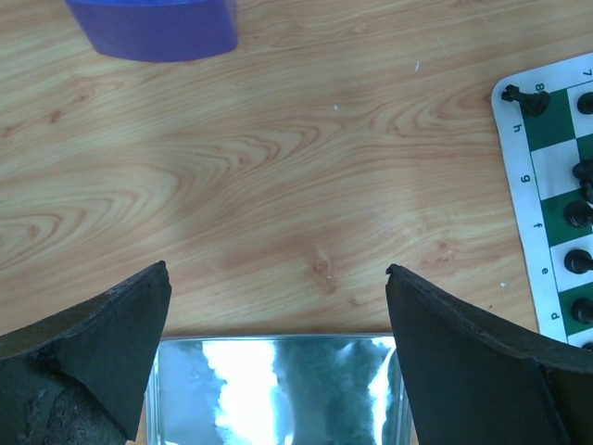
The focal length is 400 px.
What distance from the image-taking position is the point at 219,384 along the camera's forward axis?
29.0 centimetres

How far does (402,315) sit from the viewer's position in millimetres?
133

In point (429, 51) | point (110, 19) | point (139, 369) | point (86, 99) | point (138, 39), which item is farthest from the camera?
point (429, 51)

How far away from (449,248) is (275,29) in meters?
0.20

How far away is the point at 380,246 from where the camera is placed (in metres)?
0.29

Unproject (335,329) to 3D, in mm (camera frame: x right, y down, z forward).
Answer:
(29, 79, 297)

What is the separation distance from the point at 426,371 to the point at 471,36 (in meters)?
0.26

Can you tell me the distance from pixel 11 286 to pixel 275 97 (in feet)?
0.73

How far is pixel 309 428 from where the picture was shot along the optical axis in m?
0.30

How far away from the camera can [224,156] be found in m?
0.27

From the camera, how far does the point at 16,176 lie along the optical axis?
25.9 cm

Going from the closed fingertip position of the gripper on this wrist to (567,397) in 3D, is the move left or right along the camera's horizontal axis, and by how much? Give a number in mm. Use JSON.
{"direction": "right", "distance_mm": 46}

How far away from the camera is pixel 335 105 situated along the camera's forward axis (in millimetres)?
279

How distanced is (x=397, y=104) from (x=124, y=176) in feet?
0.64

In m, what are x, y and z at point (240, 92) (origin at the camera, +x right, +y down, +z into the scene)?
(-0.038, -0.088, 0.271)

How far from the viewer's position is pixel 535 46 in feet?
0.95

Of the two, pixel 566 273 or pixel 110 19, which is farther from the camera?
pixel 566 273

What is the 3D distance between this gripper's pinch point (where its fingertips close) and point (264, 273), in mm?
139

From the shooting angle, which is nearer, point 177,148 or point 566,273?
point 177,148

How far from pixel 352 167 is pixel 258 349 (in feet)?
0.48

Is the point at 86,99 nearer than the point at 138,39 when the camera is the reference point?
No

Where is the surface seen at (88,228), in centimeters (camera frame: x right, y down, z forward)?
(-14.3, 0.4, 26.8)

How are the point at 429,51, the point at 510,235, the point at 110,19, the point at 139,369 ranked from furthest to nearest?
1. the point at 510,235
2. the point at 429,51
3. the point at 110,19
4. the point at 139,369

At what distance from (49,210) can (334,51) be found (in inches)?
8.73

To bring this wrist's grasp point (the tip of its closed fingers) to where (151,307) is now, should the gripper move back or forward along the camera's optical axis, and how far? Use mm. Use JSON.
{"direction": "back", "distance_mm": 24}

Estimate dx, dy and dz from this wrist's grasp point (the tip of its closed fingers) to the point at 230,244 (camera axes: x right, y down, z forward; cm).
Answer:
(-4.0, -0.4, 13.2)

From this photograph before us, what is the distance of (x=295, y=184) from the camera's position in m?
0.28
